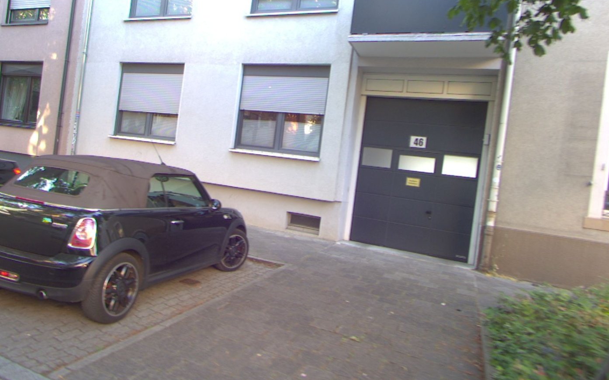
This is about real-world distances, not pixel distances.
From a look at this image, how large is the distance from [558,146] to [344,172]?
12.1ft

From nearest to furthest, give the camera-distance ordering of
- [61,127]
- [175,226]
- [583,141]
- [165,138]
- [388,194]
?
[175,226] → [583,141] → [388,194] → [165,138] → [61,127]

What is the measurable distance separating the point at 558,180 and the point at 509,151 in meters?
0.87

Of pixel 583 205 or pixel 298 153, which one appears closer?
pixel 583 205

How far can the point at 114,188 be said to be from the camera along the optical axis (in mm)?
3911

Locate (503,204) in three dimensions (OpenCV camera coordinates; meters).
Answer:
(3.45, 0.25, 7.89)

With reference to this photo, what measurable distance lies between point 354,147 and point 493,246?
318 centimetres

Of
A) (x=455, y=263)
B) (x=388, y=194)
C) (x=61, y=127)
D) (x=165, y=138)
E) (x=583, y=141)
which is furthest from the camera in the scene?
(x=61, y=127)

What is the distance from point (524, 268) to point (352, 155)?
3.66 m

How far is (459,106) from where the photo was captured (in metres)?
8.75

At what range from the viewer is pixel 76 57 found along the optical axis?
37.5 ft

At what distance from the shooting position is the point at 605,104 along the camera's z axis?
292 inches

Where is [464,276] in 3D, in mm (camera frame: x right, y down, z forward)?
(2647, 1380, 7496)

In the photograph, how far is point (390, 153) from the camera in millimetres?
9239

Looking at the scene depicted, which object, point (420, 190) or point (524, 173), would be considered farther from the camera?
point (420, 190)

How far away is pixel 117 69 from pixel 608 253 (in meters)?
11.2

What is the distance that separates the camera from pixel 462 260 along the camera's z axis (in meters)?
8.69

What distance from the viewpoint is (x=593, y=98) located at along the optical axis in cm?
747

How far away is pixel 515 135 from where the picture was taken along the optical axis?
7843 mm

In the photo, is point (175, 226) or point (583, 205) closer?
point (175, 226)

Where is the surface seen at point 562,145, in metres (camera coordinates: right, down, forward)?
(4.29, -0.73, 7.59)

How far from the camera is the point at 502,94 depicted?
7909mm

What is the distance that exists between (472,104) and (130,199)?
23.0ft
